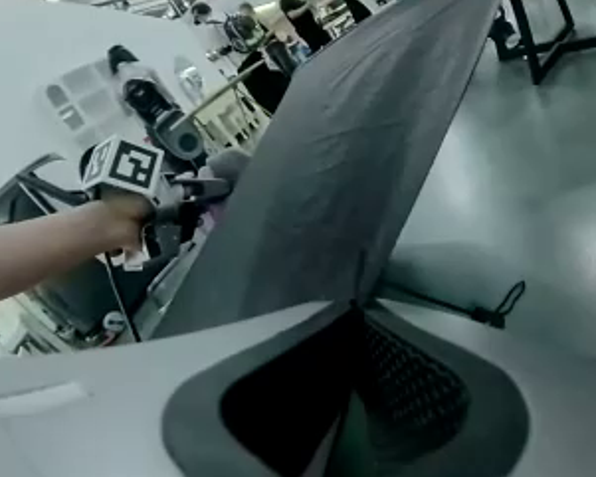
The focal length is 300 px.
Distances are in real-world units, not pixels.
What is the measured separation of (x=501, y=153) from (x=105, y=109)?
361.9 cm

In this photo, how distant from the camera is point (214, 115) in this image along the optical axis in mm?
3719

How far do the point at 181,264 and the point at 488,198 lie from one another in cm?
179.4

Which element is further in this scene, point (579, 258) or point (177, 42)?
point (177, 42)

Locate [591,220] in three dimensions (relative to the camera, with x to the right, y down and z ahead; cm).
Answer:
(65.5, 0.4, 49.3)

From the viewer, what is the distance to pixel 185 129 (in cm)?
245.2

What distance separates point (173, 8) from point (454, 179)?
24.276 ft

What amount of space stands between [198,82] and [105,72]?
139.2 centimetres

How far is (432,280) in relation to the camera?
73.9 centimetres

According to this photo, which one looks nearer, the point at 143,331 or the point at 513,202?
the point at 513,202

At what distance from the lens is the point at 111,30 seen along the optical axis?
9.625 ft

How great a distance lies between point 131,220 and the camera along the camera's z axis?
371 mm

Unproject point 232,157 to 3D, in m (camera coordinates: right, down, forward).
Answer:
(-0.109, -0.128, 0.480)

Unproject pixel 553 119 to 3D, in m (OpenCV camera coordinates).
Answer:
(0.864, -0.359, 0.729)

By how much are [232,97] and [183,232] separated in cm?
407.1

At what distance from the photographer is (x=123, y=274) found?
183.6 centimetres

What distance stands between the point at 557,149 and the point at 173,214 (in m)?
0.99

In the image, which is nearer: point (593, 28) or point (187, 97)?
point (593, 28)

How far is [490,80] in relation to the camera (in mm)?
1140

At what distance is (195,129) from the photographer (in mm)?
2495

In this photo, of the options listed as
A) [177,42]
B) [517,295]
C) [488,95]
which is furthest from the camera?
[177,42]

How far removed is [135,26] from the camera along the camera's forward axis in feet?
10.50

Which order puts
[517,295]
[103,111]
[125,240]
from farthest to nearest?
[103,111], [517,295], [125,240]
